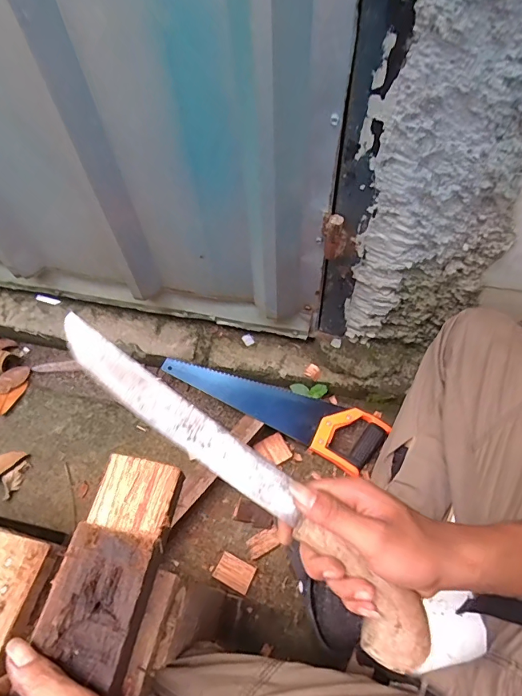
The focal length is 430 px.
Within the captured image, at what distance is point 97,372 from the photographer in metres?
0.342

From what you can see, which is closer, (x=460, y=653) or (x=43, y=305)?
(x=460, y=653)

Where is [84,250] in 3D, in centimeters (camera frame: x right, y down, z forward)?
(-30.4, -16.9, 74.6)

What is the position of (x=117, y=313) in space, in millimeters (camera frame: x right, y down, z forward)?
(-308, -74, 927)

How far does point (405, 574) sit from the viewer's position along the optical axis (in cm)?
28.9

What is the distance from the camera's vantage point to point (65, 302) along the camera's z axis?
94.2 centimetres

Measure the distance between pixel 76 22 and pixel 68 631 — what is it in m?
0.541

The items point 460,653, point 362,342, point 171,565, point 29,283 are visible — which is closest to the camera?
point 460,653

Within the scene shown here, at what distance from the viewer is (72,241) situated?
2.404ft

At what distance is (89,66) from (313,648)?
0.839 metres

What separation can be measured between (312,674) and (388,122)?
559 millimetres

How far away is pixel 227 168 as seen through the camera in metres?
0.550

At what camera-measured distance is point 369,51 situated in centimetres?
41.3

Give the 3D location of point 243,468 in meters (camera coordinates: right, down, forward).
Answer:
(-0.014, 0.093, 0.332)

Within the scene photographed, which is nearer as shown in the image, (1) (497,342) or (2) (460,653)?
(2) (460,653)

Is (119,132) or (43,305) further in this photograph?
(43,305)

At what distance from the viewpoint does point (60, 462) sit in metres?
0.833

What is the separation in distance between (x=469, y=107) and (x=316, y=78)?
15.7 cm

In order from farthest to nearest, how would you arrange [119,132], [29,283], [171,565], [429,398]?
[29,283] > [171,565] > [429,398] > [119,132]

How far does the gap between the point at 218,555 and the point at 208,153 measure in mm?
625

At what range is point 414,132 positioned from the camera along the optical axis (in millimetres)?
467

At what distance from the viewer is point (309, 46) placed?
16.29 inches

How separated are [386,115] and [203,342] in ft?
1.814
